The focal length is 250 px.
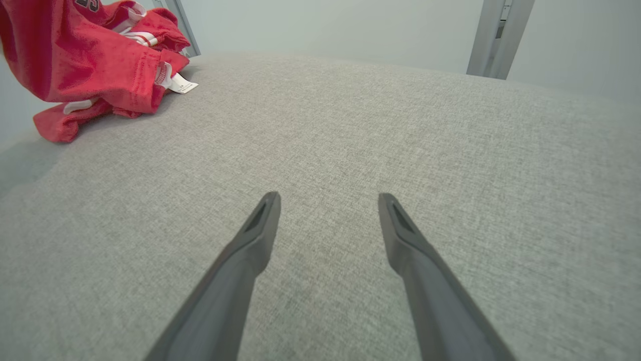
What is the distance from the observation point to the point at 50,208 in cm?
18.3

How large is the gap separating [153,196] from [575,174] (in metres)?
0.261

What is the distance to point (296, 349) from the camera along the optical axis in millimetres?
94

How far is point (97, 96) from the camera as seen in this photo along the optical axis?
241mm

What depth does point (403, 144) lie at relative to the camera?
16.8 centimetres

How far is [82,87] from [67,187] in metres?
0.100

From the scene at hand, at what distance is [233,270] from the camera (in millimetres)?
71

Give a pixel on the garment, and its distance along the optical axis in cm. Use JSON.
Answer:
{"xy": [90, 55], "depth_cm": 23.0}

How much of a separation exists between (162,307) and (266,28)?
81.5cm

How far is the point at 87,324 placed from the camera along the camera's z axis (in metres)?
0.115

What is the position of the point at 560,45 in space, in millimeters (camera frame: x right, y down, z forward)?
(411, -228, 402)

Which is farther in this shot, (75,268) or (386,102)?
(386,102)

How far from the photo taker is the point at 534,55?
0.433m

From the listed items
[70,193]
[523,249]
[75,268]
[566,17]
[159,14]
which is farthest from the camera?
[566,17]

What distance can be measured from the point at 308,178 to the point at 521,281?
4.50 inches

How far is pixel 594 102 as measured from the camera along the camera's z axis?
0.193 meters

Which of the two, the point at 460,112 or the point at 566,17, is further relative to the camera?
the point at 566,17

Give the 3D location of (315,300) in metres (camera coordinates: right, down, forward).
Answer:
(-0.002, 0.051, 0.105)
